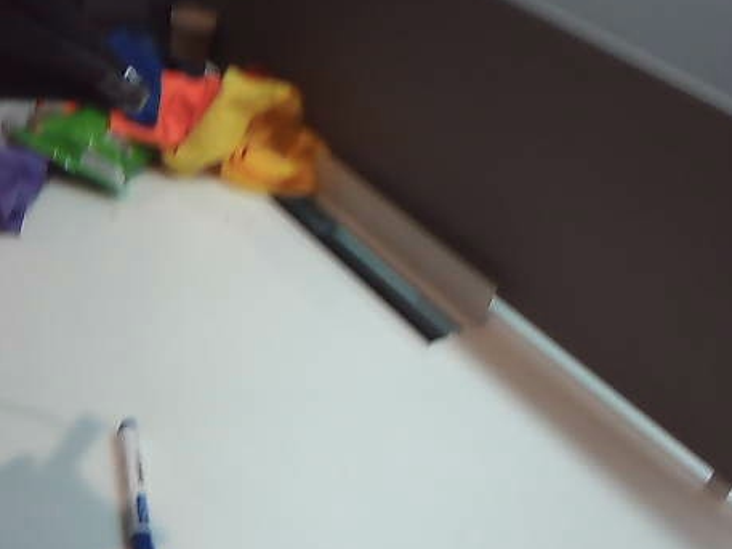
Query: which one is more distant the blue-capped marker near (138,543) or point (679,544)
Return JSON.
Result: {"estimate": "point (679,544)"}
